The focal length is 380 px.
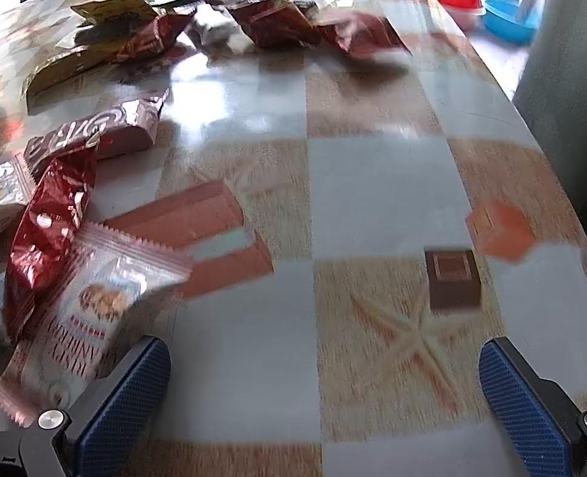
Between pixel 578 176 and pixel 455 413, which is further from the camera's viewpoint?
pixel 578 176

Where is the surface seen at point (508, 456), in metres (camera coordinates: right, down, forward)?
(0.064, 0.068, 0.088)

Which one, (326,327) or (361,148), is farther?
(361,148)

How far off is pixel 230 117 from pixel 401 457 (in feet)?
0.54

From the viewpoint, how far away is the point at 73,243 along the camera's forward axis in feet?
0.39

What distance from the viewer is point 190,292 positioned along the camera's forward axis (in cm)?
12.7

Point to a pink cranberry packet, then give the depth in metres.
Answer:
(87, 329), 0.100 metres

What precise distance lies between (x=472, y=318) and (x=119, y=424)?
4.44 inches

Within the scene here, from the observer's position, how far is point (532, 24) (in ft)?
4.13

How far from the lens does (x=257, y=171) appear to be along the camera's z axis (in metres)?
0.16

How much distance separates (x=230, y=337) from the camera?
11.8cm

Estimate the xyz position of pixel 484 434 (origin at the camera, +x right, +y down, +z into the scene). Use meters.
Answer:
(0.057, 0.061, 0.093)

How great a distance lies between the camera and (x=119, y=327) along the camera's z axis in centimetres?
10.2

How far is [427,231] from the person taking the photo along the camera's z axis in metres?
0.14

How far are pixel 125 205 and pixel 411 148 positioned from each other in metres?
0.13

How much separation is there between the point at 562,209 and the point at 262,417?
15.3 centimetres

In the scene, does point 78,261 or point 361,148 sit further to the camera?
point 361,148

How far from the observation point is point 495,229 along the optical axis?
0.443 ft
